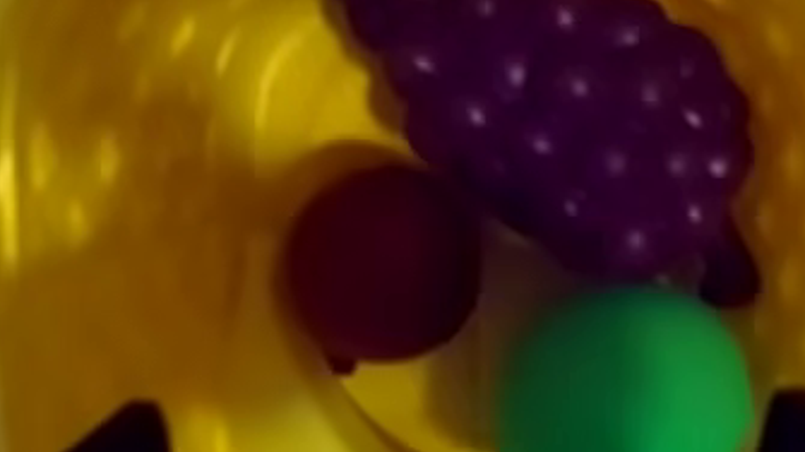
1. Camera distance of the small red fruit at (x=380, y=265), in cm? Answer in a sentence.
From the lens, the small red fruit at (x=380, y=265) is about 23.4 cm away.
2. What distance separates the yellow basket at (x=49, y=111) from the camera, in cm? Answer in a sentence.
Seen from the camera, the yellow basket at (x=49, y=111) lies at a depth of 17.6 cm.
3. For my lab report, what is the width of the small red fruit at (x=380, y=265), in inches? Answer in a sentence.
A gripper closing on the small red fruit at (x=380, y=265) needs an opening of about 2.1 in.
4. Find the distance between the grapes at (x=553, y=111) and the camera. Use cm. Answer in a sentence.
Along the camera's viewing axis, the grapes at (x=553, y=111) is 22.1 cm out.
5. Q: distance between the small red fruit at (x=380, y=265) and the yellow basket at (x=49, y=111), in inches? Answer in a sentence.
Measured point to point, the small red fruit at (x=380, y=265) and the yellow basket at (x=49, y=111) are 3.7 in apart.
